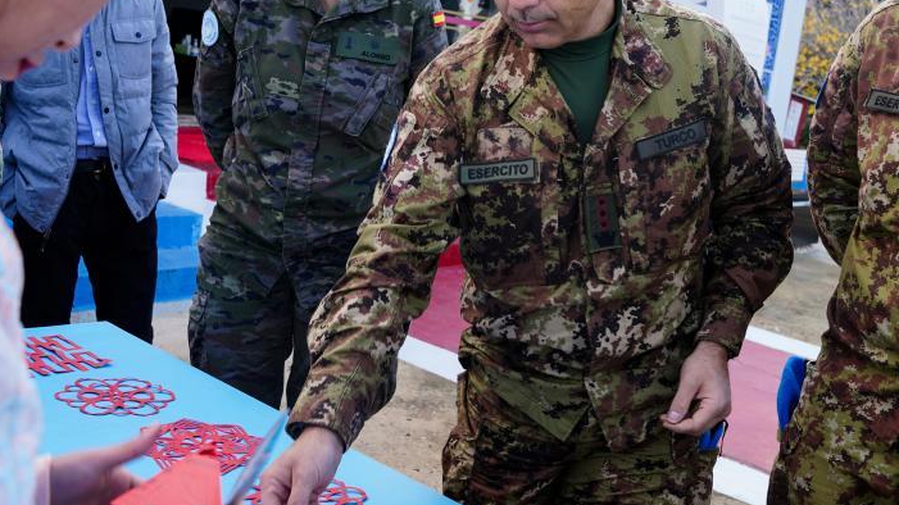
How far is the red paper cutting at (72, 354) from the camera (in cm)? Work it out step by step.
Endpoints: (28, 366), (111, 360)
Actual size ≈ 17.6 cm
Size in pixels = √((111 − 28)² + (366 − 360)²) = 83 px
Focal length ≈ 1000 px
Distance = focal length × actual size / size in pixels = 1000 × 17.6 / 83 = 212.0 cm
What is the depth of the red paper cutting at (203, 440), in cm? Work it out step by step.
Endpoints: (156, 441), (254, 450)
Actual size ≈ 17.6 cm
Size in pixels = √((254 − 156)² + (450 − 441)²) = 98 px
Distance = focal length × actual size / size in pixels = 1000 × 17.6 / 98 = 179.6 cm
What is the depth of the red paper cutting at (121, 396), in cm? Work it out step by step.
Endpoints: (54, 396), (175, 396)
Actual size ≈ 23.5 cm
Size in pixels = 175 − 54 = 121 px
Distance = focal length × actual size / size in pixels = 1000 × 23.5 / 121 = 194.2 cm
